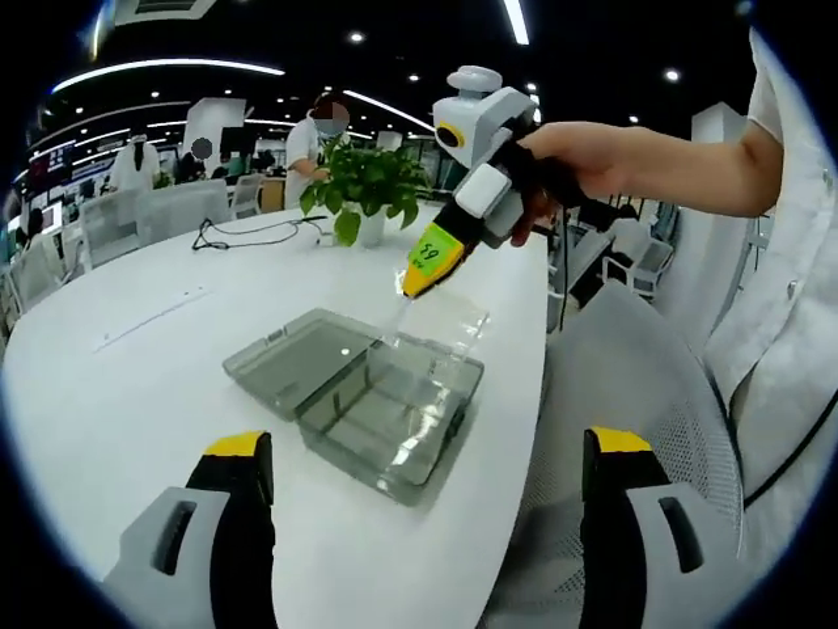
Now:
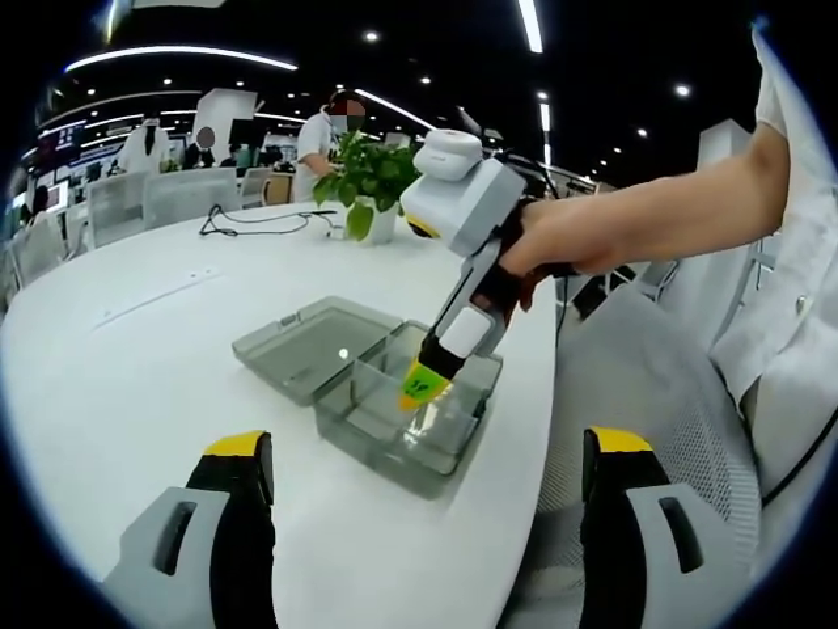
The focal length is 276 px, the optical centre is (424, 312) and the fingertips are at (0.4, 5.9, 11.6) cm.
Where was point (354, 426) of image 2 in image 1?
[334, 440]
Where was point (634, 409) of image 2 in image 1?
[624, 410]
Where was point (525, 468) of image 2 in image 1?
[507, 474]
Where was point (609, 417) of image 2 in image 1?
[599, 418]
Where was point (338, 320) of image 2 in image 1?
[323, 332]
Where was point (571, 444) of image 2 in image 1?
[557, 448]
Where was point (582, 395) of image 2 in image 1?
[572, 394]
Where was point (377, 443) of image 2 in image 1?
[356, 455]
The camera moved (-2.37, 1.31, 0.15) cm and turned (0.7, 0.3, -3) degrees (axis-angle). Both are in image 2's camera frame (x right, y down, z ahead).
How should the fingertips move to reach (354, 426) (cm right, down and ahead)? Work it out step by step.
Match in image 1: (334, 440)
Lens distortion: too large to triangulate
Depth ≈ 17.3 cm
Right of the camera ≈ -4.8 cm
Down from the camera ≈ 7.8 cm
Offset = (right, down, depth) − fingertips = (-4.8, 7.8, 17.3) − (0.4, 5.9, 11.6) = (-5.2, 1.9, 5.7) cm
If I closed now, would that point be between the fingertips? no
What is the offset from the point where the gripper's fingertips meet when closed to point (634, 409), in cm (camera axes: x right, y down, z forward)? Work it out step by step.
Match in image 1: (624, 410)
Lens distortion: too large to triangulate
Depth ≈ 19.8 cm
Right of the camera ≈ 20.3 cm
Down from the camera ≈ 9.4 cm
Offset = (right, down, depth) − fingertips = (20.3, 9.4, 19.8) − (0.4, 5.9, 11.6) = (19.9, 3.5, 8.2) cm
If I closed now, would that point be between the fingertips? no
